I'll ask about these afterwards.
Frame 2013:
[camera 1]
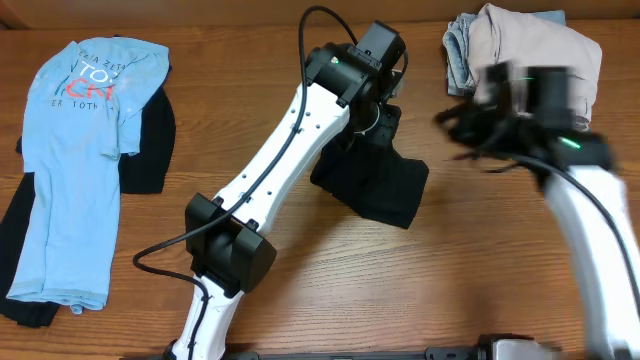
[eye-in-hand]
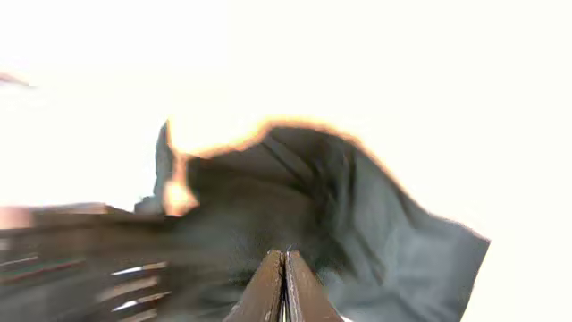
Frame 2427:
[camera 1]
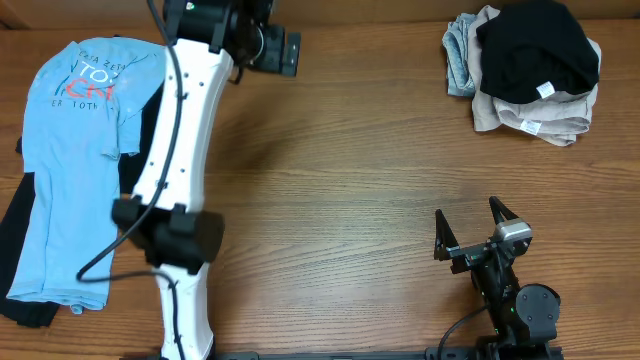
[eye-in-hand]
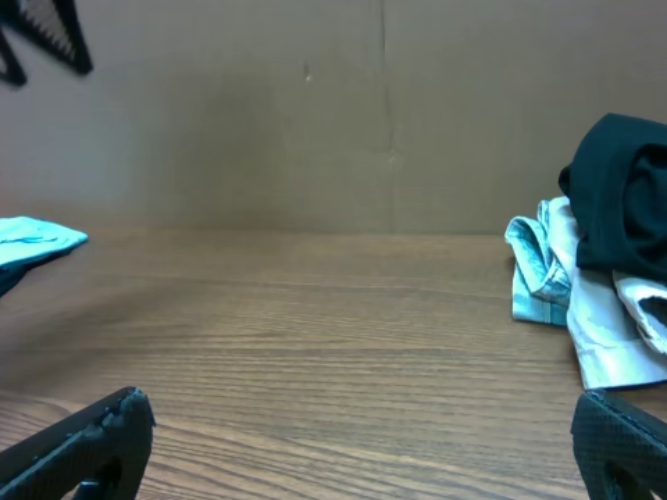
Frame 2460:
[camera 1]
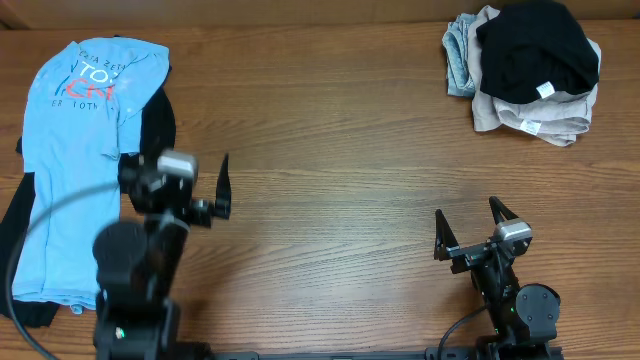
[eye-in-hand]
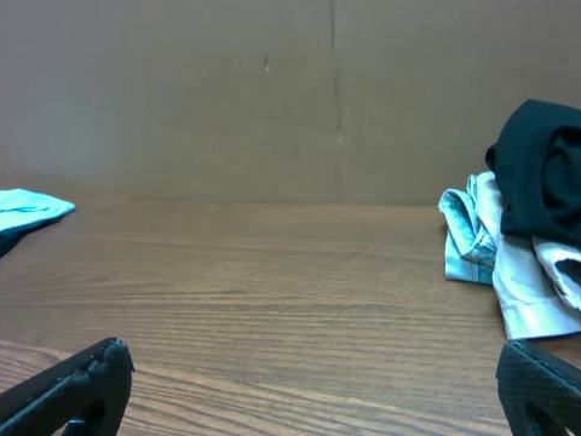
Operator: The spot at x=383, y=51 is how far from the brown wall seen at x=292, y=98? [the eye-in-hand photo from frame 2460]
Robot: 146 mm
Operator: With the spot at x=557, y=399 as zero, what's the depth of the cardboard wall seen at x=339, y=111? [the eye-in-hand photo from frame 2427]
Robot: 252 mm
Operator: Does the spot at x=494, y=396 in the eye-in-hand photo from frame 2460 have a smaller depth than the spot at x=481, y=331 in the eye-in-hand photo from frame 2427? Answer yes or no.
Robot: Yes
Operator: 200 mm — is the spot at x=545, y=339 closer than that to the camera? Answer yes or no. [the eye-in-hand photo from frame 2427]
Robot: No
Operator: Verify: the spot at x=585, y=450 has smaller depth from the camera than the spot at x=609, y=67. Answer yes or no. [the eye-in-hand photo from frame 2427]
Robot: Yes
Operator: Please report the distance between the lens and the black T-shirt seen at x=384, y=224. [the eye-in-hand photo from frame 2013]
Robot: 290 mm
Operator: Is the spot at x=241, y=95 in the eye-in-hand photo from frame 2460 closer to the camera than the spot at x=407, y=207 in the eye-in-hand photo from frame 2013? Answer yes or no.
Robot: No
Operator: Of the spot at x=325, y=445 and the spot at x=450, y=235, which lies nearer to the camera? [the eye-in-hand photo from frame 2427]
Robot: The spot at x=325, y=445
